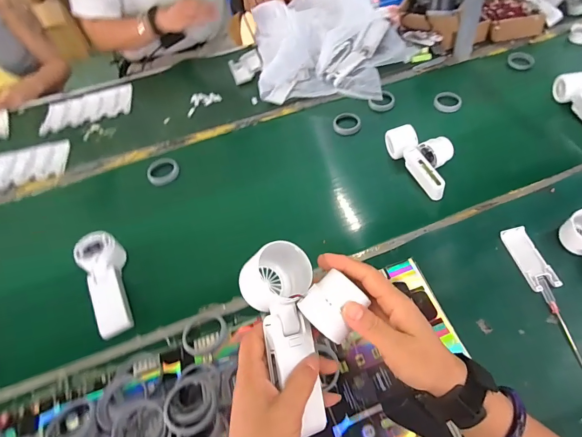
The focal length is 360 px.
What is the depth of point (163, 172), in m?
0.719
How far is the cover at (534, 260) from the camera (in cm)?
54.7
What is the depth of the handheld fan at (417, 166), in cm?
67.1
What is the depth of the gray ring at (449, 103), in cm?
80.6
